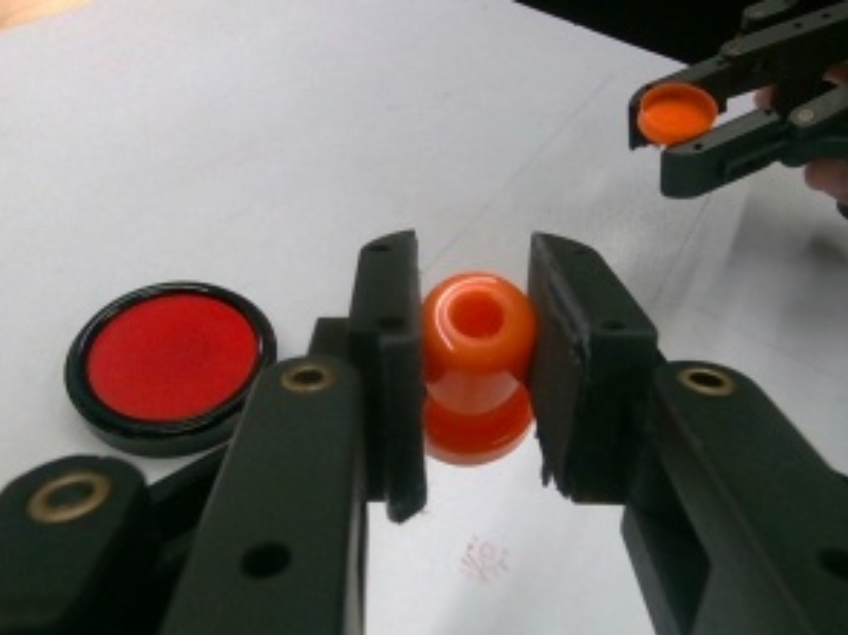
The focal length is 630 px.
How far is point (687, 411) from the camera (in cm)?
6.8
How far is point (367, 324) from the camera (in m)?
0.081
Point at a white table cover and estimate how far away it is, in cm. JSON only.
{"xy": [36, 174], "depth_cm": 28.3}
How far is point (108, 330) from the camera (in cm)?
21.4
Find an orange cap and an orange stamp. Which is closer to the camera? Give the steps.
Orange cap: pixel (676, 111), depth ≈ 22.9 cm
Orange stamp: pixel (477, 359), depth ≈ 9.8 cm
Comparison: 9.8 < 22.9
Answer: orange stamp
